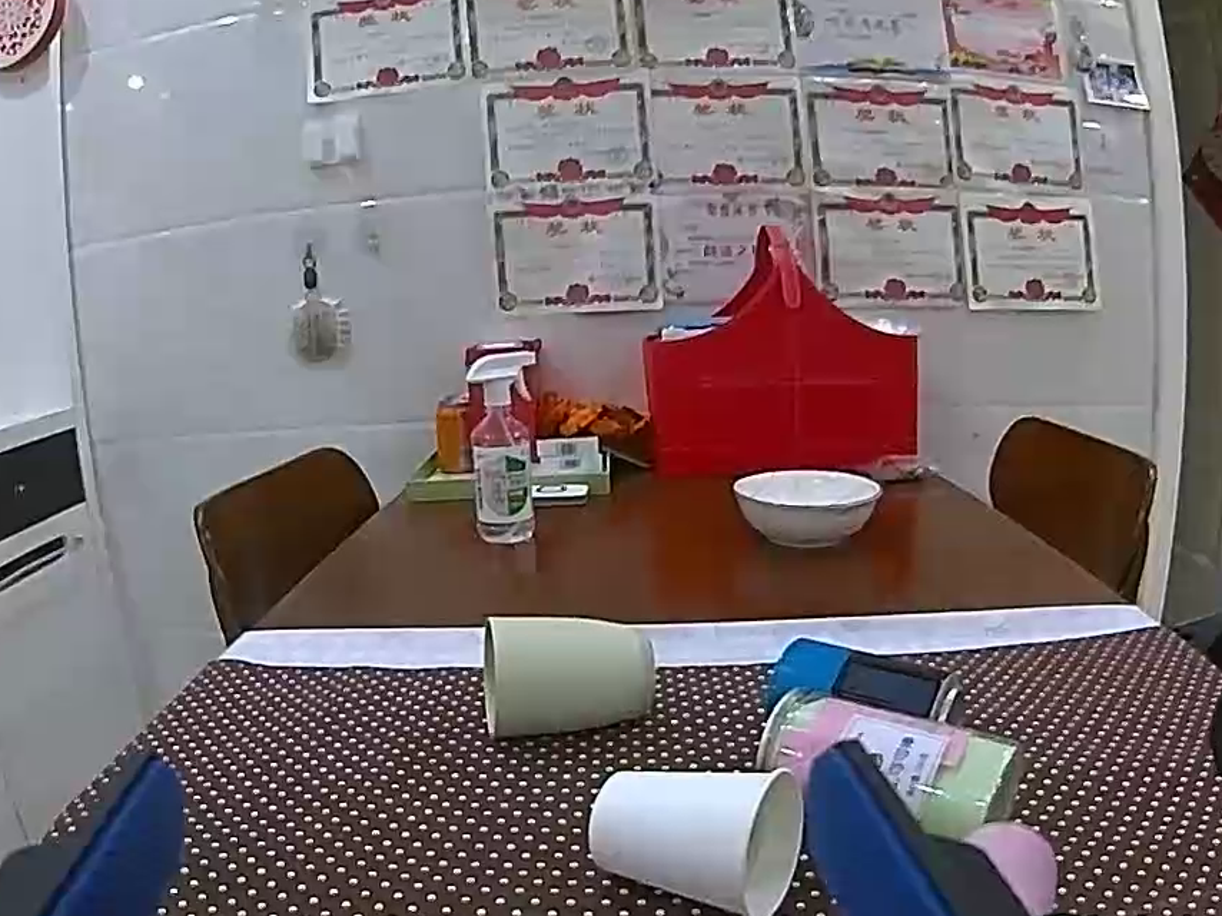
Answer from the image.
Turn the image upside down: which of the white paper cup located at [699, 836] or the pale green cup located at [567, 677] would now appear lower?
the pale green cup
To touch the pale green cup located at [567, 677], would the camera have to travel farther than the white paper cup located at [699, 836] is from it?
yes
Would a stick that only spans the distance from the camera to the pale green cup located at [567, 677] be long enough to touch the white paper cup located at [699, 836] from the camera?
yes
